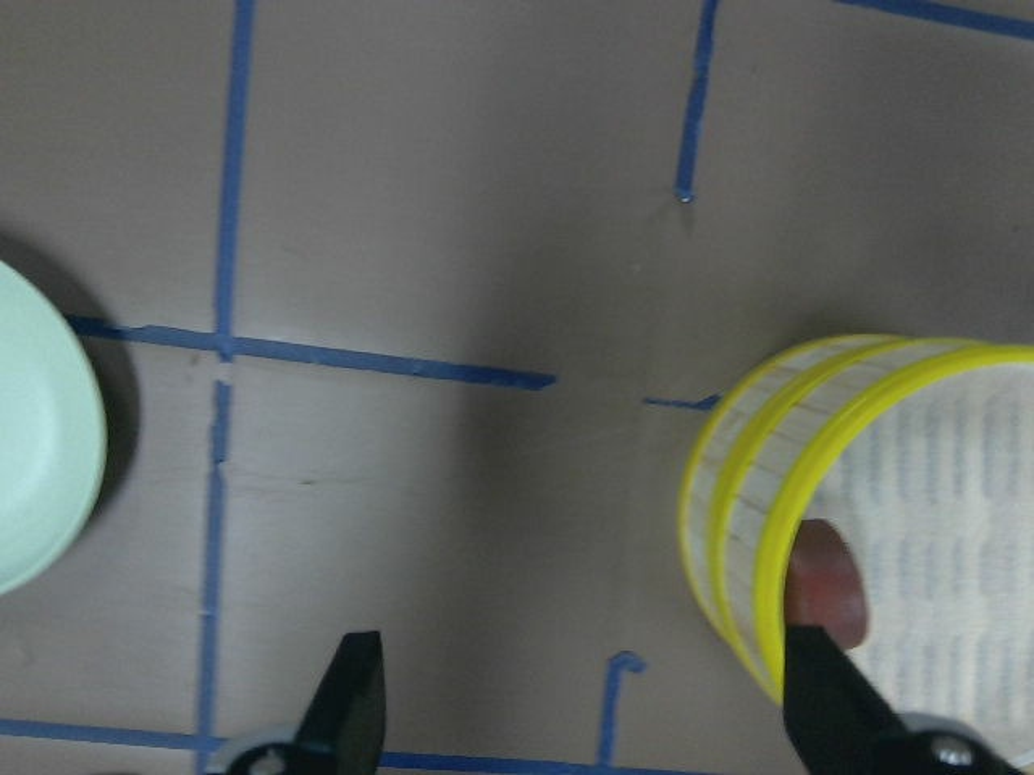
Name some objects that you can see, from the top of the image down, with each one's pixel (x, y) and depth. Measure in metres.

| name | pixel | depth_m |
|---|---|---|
| light green plate | [52, 415] | 0.408 |
| yellow and white basket | [920, 452] | 0.358 |
| red object | [824, 588] | 0.324 |

